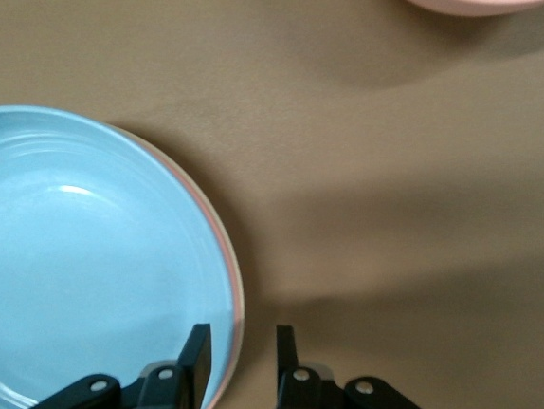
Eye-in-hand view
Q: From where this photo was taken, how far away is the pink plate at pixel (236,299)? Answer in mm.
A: 185 mm.
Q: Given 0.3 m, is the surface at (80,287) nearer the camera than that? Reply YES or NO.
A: YES.
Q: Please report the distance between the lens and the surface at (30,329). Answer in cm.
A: 21 cm.
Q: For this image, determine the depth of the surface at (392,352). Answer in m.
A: 0.20 m.
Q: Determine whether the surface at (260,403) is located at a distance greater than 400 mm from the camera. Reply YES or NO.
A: NO.
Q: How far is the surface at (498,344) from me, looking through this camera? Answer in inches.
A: 8 in.
